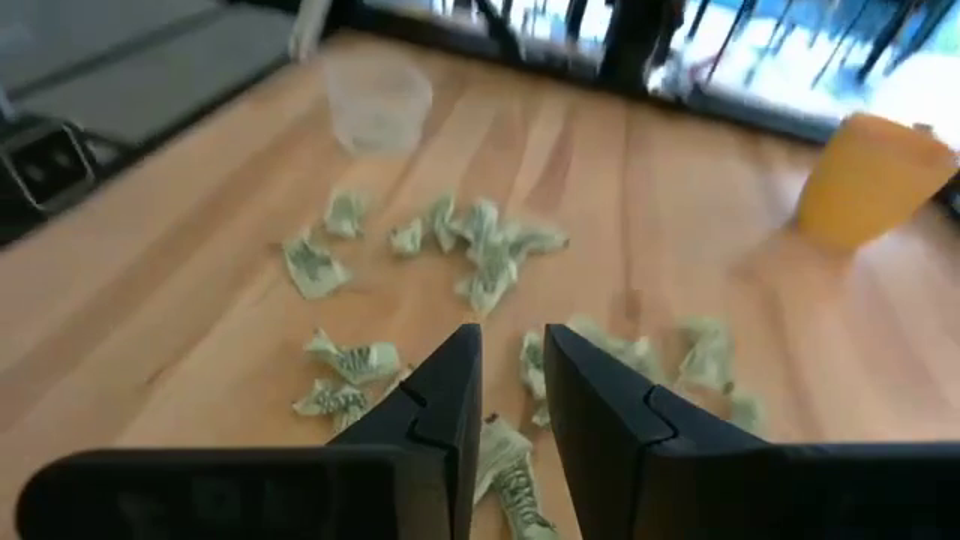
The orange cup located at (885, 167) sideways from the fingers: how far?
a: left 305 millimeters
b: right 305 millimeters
b

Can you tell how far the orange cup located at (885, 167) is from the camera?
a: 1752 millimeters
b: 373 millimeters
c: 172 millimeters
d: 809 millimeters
b

